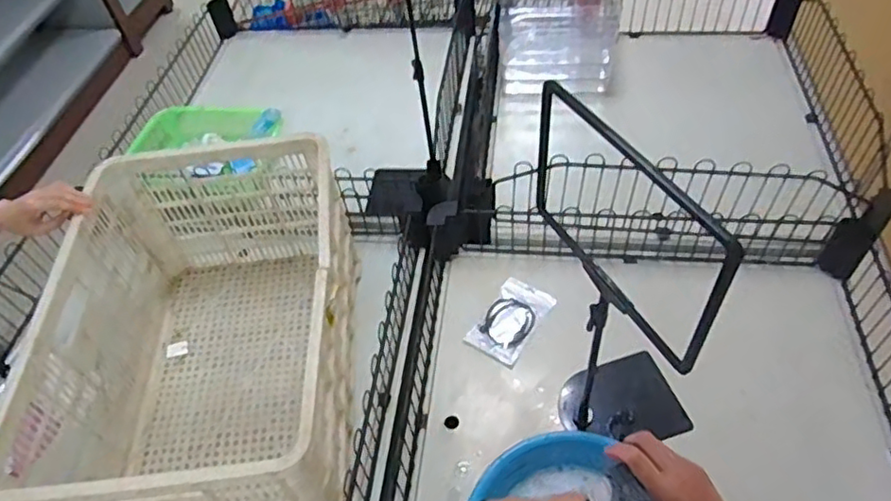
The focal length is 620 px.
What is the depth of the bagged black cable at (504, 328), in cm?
117.7
